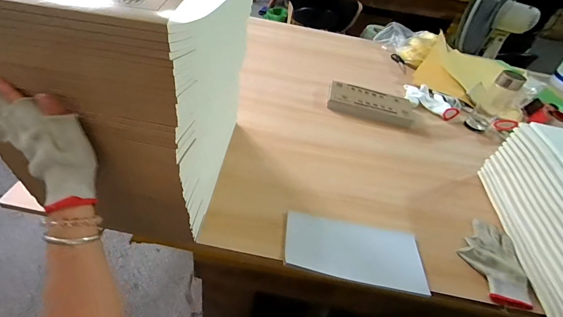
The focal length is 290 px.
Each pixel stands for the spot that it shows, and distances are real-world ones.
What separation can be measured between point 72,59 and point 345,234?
527 mm

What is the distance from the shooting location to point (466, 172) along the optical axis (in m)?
0.824

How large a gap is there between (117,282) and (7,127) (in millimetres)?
1062

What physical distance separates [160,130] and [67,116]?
9.9 centimetres

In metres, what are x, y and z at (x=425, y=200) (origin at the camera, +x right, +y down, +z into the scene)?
(0.345, 0.101, 0.738)

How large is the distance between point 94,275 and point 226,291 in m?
0.550

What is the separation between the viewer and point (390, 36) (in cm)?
137.2

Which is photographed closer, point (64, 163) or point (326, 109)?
point (64, 163)

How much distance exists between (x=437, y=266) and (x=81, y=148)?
0.630 metres

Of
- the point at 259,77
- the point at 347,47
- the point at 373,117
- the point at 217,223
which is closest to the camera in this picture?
the point at 217,223

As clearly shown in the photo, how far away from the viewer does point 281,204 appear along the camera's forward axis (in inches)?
24.68

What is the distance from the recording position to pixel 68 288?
0.308 metres

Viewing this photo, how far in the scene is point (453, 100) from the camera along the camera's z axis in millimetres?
1068

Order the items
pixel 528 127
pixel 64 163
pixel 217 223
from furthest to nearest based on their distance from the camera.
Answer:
pixel 528 127 → pixel 217 223 → pixel 64 163

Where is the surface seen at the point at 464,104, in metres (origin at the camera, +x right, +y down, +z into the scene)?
(0.641, -0.192, 1.076)

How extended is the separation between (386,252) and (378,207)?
136 mm

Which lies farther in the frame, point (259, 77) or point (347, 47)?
point (347, 47)

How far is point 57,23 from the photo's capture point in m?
0.264

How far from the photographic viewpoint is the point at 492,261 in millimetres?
605

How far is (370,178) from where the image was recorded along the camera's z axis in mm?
764

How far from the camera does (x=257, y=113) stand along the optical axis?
854 mm

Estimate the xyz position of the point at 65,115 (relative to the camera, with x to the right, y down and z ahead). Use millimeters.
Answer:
(-236, -47, 306)

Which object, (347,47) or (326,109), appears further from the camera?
(347,47)
